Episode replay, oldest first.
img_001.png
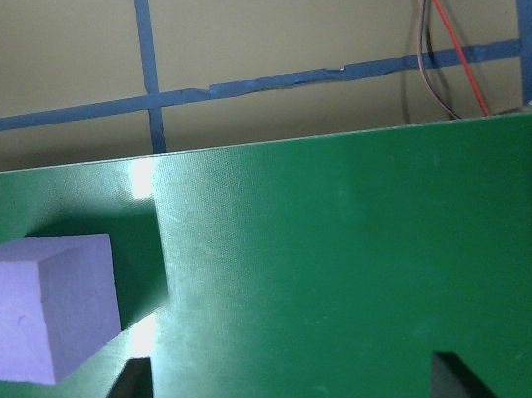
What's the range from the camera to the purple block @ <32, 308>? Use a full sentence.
Relative to the camera, the purple block @ <32, 308> sits at a depth of 0.209 m.
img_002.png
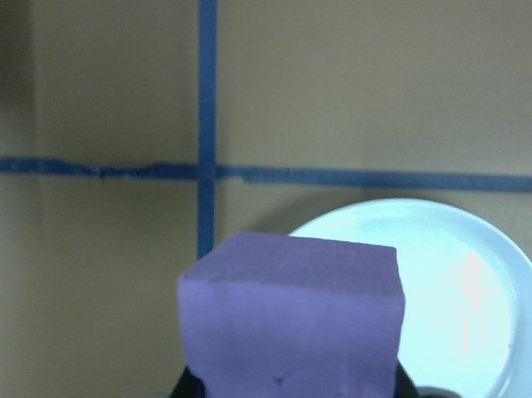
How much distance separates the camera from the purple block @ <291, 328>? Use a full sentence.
Looking through the camera, the purple block @ <291, 328> is about 0.119 m away.
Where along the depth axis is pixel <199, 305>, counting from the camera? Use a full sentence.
Seen from the camera, pixel <199, 305> lies at a depth of 0.122 m.
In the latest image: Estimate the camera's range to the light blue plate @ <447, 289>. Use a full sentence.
The z-distance from the camera to the light blue plate @ <447, 289> is 0.263 m.
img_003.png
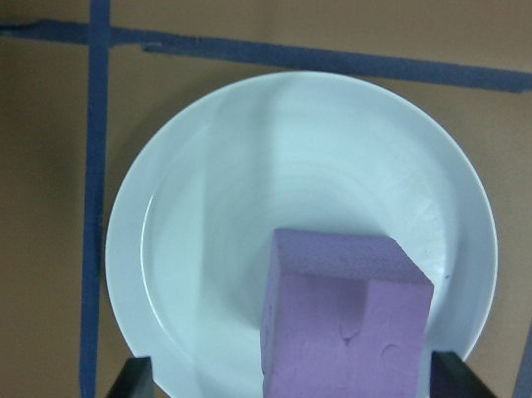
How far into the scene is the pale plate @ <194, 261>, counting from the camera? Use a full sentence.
From the lens, the pale plate @ <194, 261> is about 0.233 m away.
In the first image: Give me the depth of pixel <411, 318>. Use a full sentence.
The distance between the camera and pixel <411, 318> comes out to 0.226 m.
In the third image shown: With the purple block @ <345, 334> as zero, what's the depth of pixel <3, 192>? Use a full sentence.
Pixel <3, 192> sits deeper in the scene than the purple block @ <345, 334>, by 0.059 m.
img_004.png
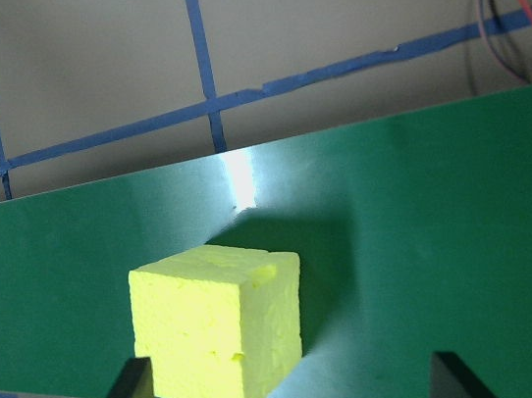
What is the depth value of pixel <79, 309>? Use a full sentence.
The distance between the lens and pixel <79, 309> is 0.307 m.
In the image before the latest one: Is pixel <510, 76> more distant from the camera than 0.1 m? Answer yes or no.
Yes.
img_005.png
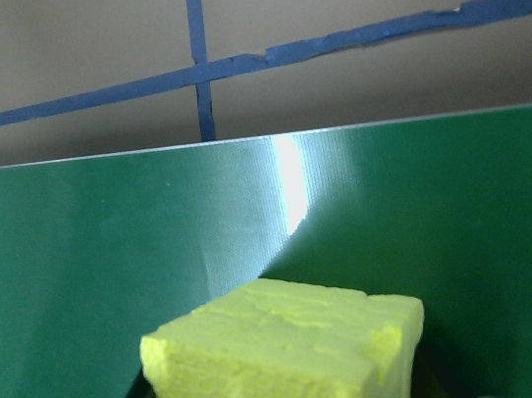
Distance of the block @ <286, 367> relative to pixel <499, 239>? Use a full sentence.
Taking depth into account, pixel <499, 239> and the block @ <286, 367> are 0.069 m apart.
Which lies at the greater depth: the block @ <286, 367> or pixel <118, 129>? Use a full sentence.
Of the block @ <286, 367> and pixel <118, 129>, the more distant from the viewpoint is pixel <118, 129>.
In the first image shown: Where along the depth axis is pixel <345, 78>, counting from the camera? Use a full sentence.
Pixel <345, 78> is at a depth of 0.287 m.
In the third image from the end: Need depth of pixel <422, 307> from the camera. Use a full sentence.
The camera sees pixel <422, 307> at a depth of 0.172 m.
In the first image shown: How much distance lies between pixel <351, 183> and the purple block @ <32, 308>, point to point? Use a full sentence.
The direct distance between pixel <351, 183> and the purple block @ <32, 308> works out to 0.162 m.
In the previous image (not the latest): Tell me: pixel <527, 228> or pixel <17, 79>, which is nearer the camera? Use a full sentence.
In the depth comparison of pixel <527, 228> and pixel <17, 79>, the closer one is pixel <527, 228>.
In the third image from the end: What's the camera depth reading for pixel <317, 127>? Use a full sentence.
In camera coordinates, pixel <317, 127> has a depth of 0.220 m.
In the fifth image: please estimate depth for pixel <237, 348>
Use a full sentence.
The distance between the camera and pixel <237, 348> comes out to 0.106 m.
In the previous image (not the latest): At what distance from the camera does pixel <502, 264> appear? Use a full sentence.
The estimated depth of pixel <502, 264> from the camera is 0.194 m.
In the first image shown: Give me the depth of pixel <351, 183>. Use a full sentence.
In camera coordinates, pixel <351, 183> has a depth of 0.225 m.
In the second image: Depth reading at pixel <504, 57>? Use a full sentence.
The distance between the lens and pixel <504, 57> is 0.244 m.
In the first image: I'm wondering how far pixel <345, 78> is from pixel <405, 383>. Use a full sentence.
The direct distance between pixel <405, 383> and pixel <345, 78> works out to 0.179 m.
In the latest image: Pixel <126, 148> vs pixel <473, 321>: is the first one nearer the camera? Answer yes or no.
No.
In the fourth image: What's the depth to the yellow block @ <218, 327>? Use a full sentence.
From the lens, the yellow block @ <218, 327> is about 0.197 m away.
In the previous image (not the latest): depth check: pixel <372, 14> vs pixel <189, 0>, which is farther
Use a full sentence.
Between pixel <189, 0> and pixel <372, 14>, the one that lies farther from the camera is pixel <189, 0>.
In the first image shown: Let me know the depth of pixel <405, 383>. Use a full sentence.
Pixel <405, 383> is at a depth of 0.228 m.
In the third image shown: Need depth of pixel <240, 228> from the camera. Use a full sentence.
Looking through the camera, pixel <240, 228> is about 0.230 m away.
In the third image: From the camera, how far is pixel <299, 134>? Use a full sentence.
The distance from the camera to pixel <299, 134> is 0.220 m.
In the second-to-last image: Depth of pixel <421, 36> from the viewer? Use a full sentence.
The depth at pixel <421, 36> is 0.260 m.
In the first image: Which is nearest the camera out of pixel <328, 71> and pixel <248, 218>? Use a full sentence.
Comparing pixel <328, 71> with pixel <248, 218>, the nearer to the camera is pixel <248, 218>.
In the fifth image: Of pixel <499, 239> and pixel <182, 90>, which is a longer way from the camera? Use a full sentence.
When pixel <499, 239> and pixel <182, 90> are compared by camera distance, the farther is pixel <182, 90>.
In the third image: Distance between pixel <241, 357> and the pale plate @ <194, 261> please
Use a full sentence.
Taking depth into account, pixel <241, 357> and the pale plate @ <194, 261> are 0.060 m apart.
